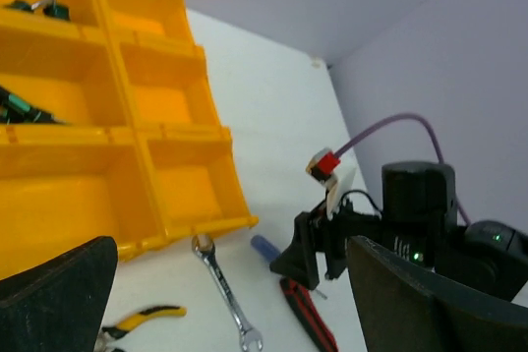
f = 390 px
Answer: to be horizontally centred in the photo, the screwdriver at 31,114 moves right.
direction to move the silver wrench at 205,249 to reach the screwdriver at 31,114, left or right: left
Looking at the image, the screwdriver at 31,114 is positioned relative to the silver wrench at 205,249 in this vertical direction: up.
